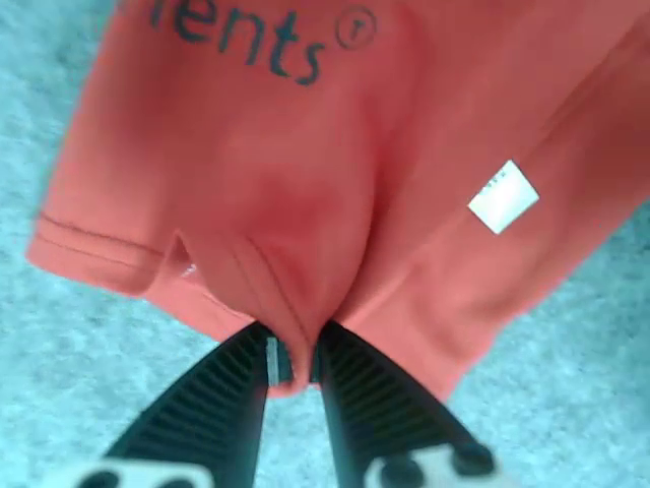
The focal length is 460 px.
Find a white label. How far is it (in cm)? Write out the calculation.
Location: (509, 195)
Opposite edges: (482, 221), (525, 178)
Span in the image = √((525 − 482)² + (221 − 178)²) = 61 px
Physical span ≈ 1.8 cm
Depth = focal length × physical span ÷ span in the image = 460 × 1.8 ÷ 61 = 13.6 cm
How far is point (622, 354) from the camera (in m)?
0.182
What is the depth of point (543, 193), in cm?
14.3
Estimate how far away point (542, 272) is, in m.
0.152
